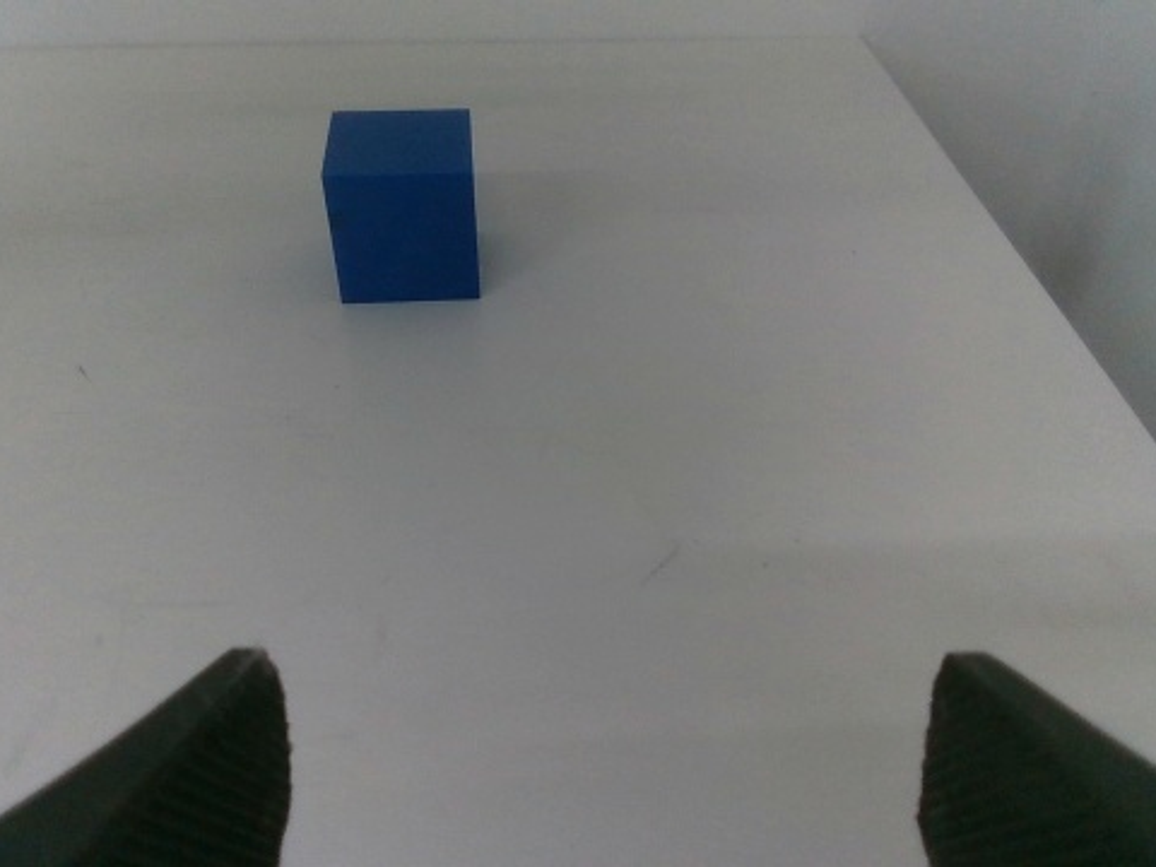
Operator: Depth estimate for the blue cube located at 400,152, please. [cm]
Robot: Roughly 37.9 centimeters.
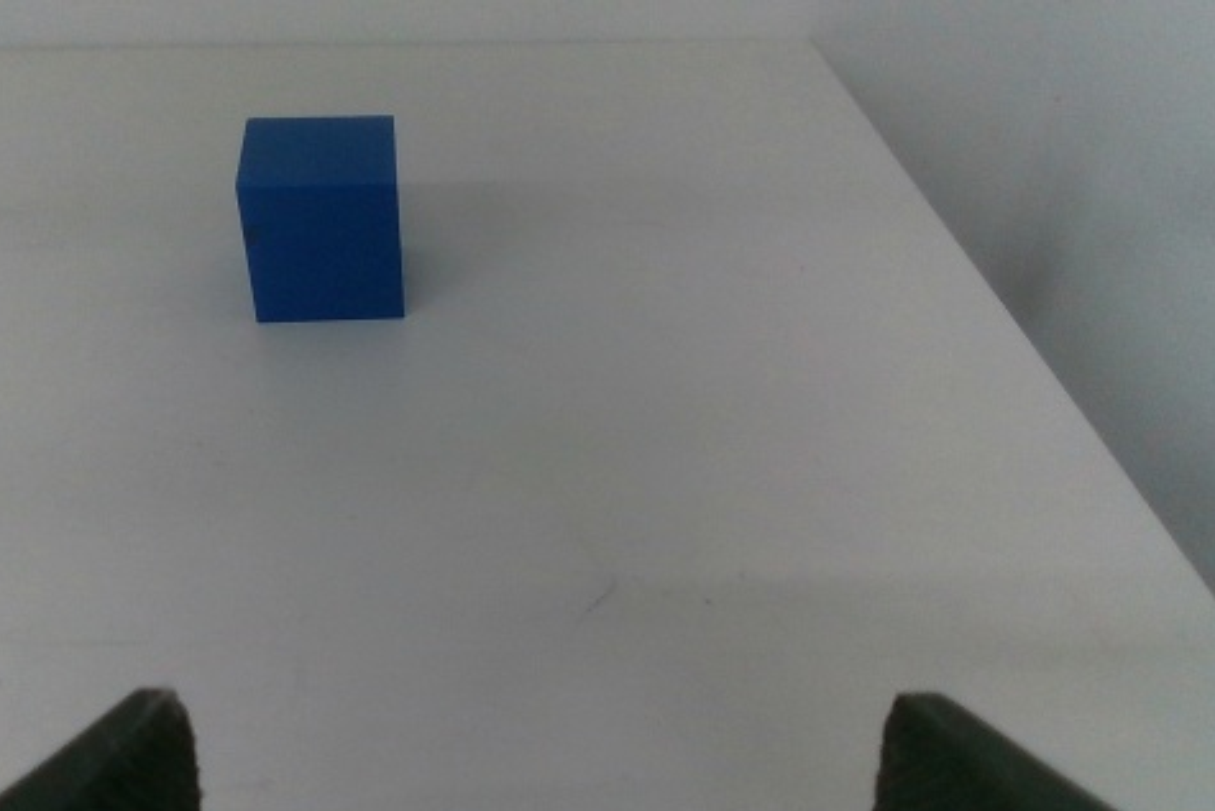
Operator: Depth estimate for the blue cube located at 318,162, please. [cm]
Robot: Roughly 37.8 centimeters.
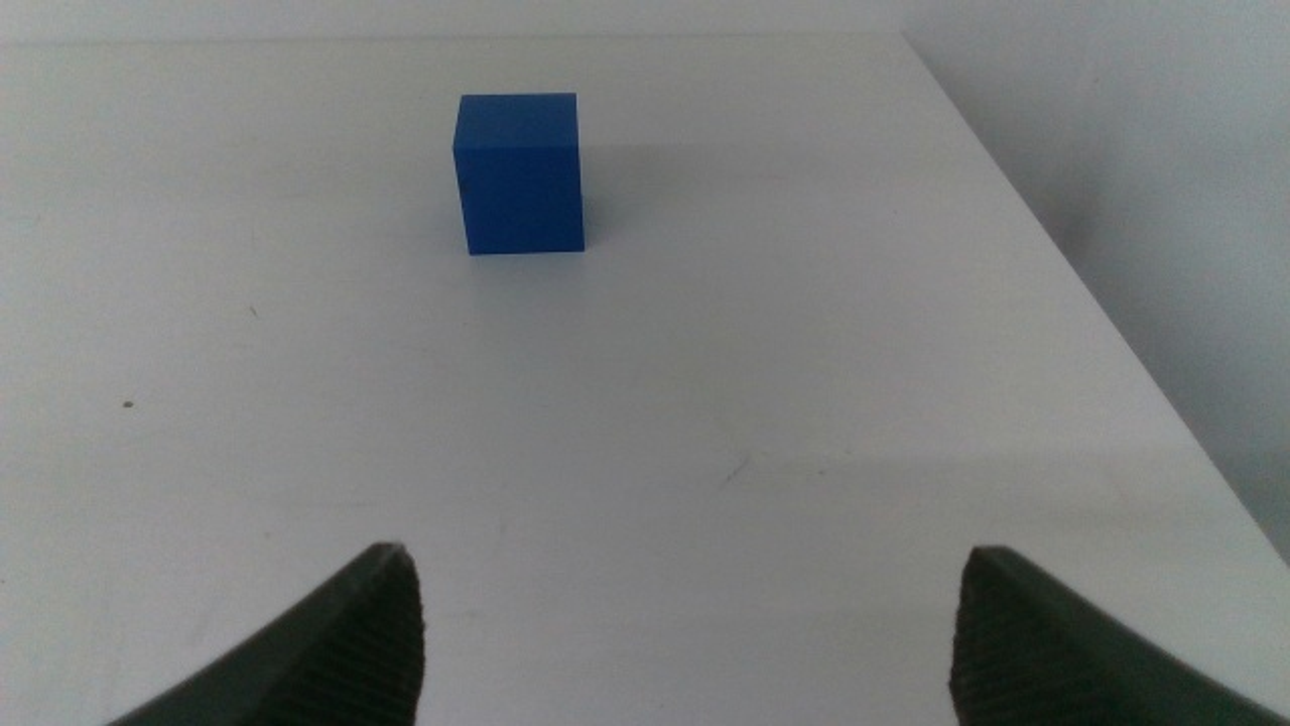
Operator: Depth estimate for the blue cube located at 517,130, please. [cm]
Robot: Roughly 37.8 centimeters.
